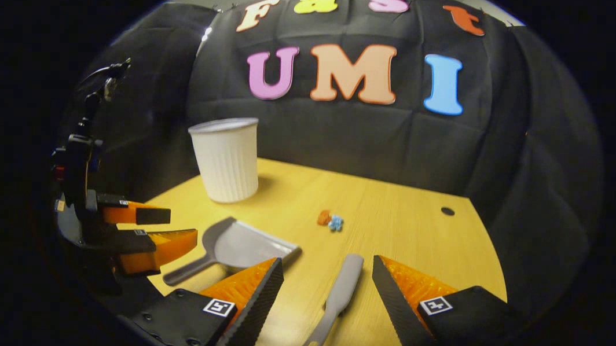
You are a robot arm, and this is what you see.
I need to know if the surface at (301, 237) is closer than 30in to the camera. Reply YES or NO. YES
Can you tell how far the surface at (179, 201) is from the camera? roughly 20.1in
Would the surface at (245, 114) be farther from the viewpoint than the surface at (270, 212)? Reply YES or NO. YES
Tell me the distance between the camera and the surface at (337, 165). roughly 32.4in
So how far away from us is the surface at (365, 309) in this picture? roughly 8.4in
